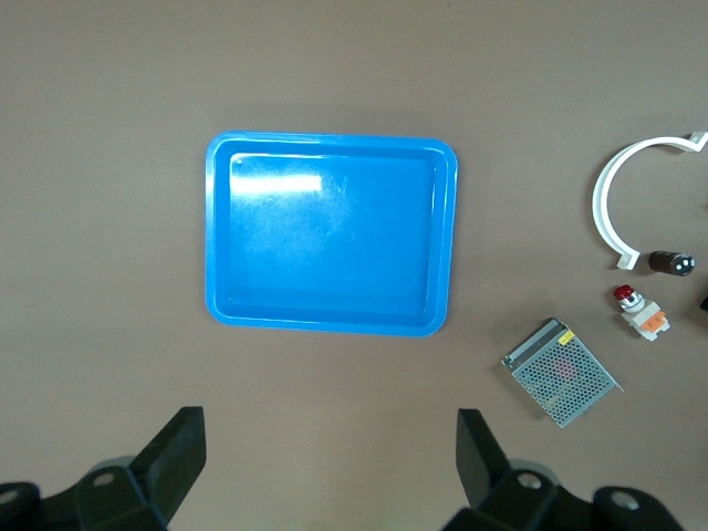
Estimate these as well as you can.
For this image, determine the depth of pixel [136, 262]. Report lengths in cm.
Its depth is about 61.9 cm.
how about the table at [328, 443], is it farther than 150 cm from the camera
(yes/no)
No
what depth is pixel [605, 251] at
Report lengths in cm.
Around 59.3 cm.
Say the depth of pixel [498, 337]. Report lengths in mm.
Somewhere near 615 mm.
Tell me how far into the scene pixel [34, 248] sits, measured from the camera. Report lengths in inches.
I'd estimate 24.5 in.
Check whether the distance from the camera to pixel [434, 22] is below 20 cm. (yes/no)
No
